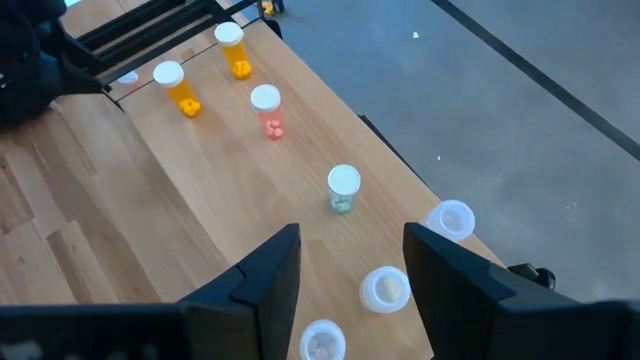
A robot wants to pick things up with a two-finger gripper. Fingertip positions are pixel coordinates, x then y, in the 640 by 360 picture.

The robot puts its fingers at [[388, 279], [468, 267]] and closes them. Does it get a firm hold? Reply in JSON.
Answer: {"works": false, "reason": "finger_hits_object"}

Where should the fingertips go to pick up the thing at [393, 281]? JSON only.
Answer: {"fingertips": [[351, 296], [408, 285]]}

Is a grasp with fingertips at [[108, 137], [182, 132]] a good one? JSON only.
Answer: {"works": false, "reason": "misses"}

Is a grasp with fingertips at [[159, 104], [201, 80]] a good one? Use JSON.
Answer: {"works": true}

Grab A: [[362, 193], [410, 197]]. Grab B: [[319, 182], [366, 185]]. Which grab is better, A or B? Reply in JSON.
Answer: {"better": "B", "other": "finger_hits_object"}

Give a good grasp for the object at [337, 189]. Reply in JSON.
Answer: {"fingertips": [[316, 191], [368, 193]]}

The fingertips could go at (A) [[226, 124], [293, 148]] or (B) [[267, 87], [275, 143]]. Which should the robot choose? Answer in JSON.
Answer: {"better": "B", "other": "slips"}

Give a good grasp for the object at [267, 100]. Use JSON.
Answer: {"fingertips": [[246, 121], [294, 108]]}

